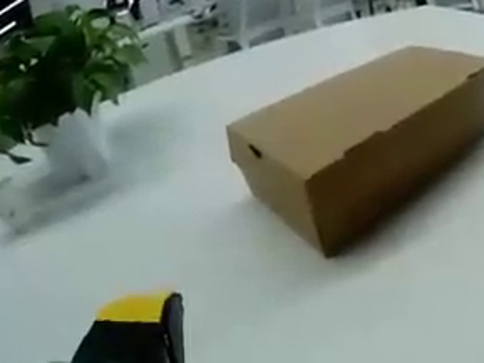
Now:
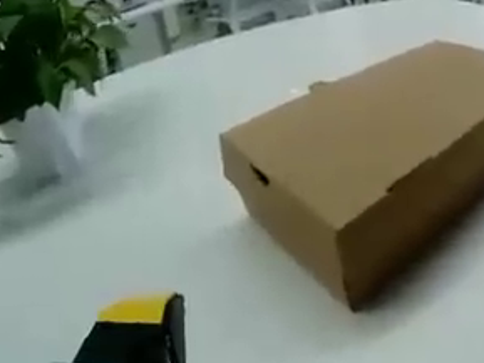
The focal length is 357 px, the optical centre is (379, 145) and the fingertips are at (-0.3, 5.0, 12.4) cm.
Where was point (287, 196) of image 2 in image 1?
[273, 163]
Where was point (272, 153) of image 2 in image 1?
[264, 133]
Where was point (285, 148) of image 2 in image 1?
[275, 129]
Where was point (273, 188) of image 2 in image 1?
[264, 159]
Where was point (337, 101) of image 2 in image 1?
[319, 97]
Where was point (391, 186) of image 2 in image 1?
[348, 150]
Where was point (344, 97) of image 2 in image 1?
[325, 95]
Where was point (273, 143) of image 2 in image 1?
[266, 127]
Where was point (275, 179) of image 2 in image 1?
[266, 152]
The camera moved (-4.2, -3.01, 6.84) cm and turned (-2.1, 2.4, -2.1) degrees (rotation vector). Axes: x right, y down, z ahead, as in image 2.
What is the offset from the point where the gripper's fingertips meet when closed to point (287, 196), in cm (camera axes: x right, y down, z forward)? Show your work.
Match in image 1: (273, 163)
Lens distortion: small
Without the rotation = (273, 163) rotated by (2.1, -2.4, 2.1) degrees = (256, 146)
Parallax in y = 146 − 196 = -50 px
Pixels from centre = 146 − 145 = 1 px
Depth = (focal length × move down − pixels from centre × move ahead) / parallax = (357 × (-3.01) − 1 × 6.84) / (-50) = (-1074.57 − 6.84) / (-50) = -1081.41 / (-50) = 21.6 cm
Right of the camera ≈ -5.8 cm
Down from the camera ≈ 3.2 cm
From the fingertips = (right, down, depth) − fingertips = (-5.8, 3.2, 21.6) − (-0.3, 5.0, 12.4) = (-5.5, -1.8, 9.2) cm
Between the fingers? no
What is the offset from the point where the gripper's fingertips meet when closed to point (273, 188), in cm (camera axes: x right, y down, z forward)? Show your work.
Match in image 1: (264, 159)
Lens distortion: small
Without the rotation = (264, 159) rotated by (2.1, -2.4, 2.1) degrees = (247, 141)
Parallax in y = 141 − 188 = -47 px
Pixels from centre = 141 − 145 = -4 px
Depth = (focal length × move down − pixels from centre × move ahead) / parallax = (357 × (-3.01) − (-4) × 6.84) / (-47) = (-1074.57 − (-27.36)) / (-47) = -1047.21 / (-47) = 22.3 cm
Right of the camera ≈ -6.9 cm
Down from the camera ≈ 2.8 cm
From the fingertips = (right, down, depth) − fingertips = (-6.9, 2.8, 22.3) − (-0.3, 5.0, 12.4) = (-6.6, -2.2, 9.9) cm
Between the fingers? no
